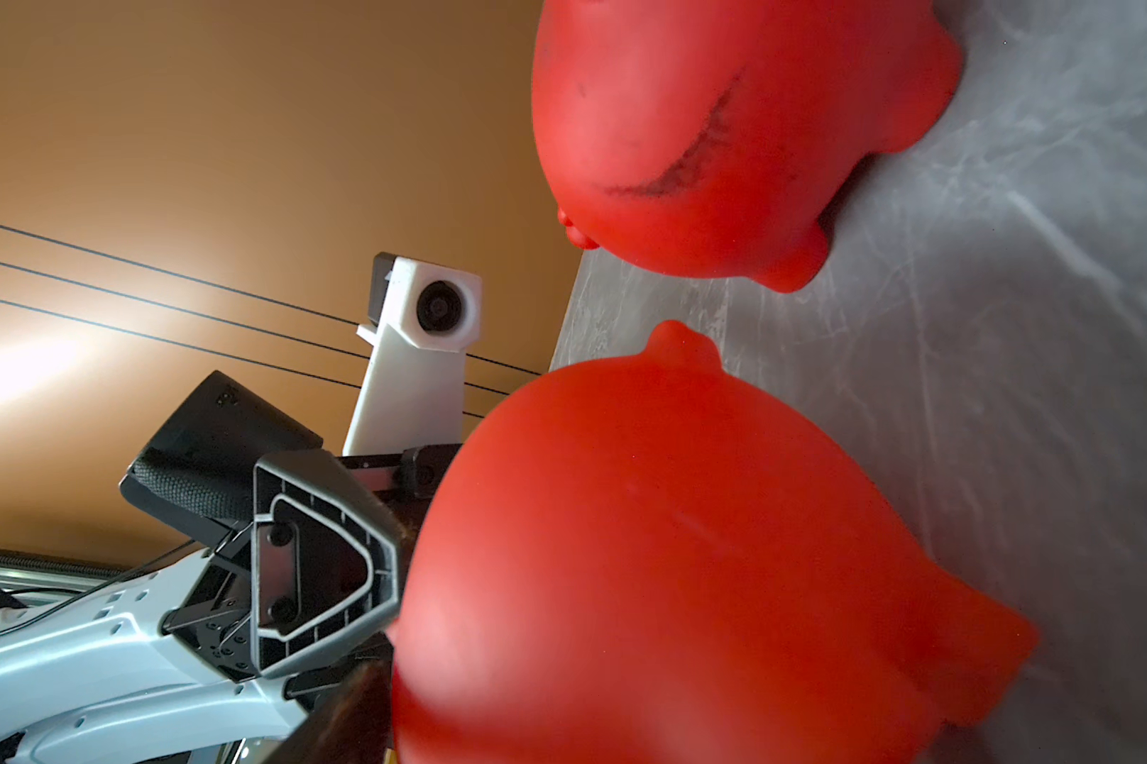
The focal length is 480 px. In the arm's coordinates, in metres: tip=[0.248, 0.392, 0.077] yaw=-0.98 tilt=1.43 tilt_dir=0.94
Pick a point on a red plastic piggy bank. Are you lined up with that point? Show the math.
Red plastic piggy bank: at (709, 111)
Where the gripper would land if it went straight down: (850, 721)
Gap right in the picture ≈ 0.071 m (measured parallel to the ground, though from here the point appears left of the landing spot)
Gap up in the picture ≈ 0.099 m
Picture right, in the arm's axes = (cos(yaw), sin(yaw)) = (cos(-0.98), sin(-0.98)) = (0.557, -0.830)
Picture up, in the arm's axes = (-sin(yaw), cos(yaw)) = (0.830, 0.557)
Move = gap right × picture right + gap up × picture up = 0.071 × (0.557, -0.830) + 0.099 × (0.830, 0.557) = (0.122, -0.004) m
Target = tip + move = (0.248, 0.392) + (0.122, -0.004) = (0.370, 0.388) m
Distance to move = √(0.122² + (-0.004)²) = 0.122 m
Lined up (within 0.02 m)? 0.122 ≥ 0.02, so no
